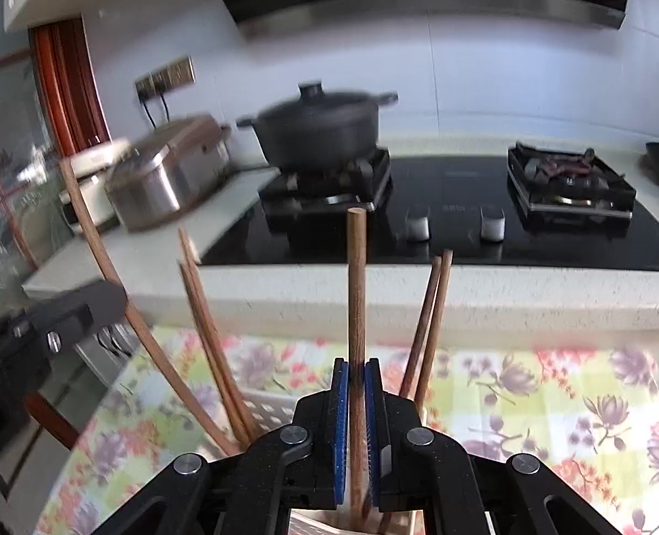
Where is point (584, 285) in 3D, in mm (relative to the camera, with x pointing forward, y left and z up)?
(314, -297, -17)

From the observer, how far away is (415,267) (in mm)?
408

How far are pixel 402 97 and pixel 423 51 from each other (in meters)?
0.135

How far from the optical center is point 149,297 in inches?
19.43

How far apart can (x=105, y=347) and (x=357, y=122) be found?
2.564ft

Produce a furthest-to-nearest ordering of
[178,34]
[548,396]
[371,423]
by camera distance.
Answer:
1. [178,34]
2. [548,396]
3. [371,423]

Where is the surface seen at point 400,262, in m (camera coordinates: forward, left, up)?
(0.420, -0.090, 0.007)

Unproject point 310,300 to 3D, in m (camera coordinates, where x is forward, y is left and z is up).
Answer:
(0.394, 0.022, -0.038)

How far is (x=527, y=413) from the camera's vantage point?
0.302 metres

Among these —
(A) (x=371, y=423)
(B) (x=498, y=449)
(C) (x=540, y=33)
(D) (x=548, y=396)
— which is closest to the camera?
(A) (x=371, y=423)

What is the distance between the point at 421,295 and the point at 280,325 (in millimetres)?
199

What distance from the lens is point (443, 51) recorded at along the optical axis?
65.6cm

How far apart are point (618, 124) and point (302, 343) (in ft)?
3.075

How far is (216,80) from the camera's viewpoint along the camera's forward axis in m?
0.843

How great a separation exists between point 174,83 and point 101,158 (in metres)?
0.324

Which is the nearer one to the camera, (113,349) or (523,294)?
(523,294)

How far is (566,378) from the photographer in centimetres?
31.9

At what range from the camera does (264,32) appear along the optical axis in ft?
2.168

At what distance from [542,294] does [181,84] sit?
1071 millimetres

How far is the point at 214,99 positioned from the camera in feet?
2.895

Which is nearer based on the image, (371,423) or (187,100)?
(371,423)

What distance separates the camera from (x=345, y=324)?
0.396 metres

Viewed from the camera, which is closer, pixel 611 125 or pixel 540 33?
pixel 540 33
